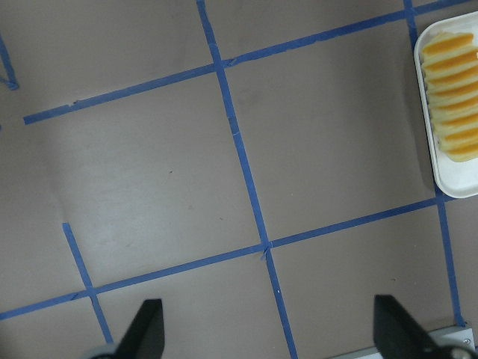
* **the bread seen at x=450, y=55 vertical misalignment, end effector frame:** up: 169mm
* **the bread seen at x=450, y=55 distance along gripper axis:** 245mm
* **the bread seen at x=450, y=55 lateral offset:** right: 221mm
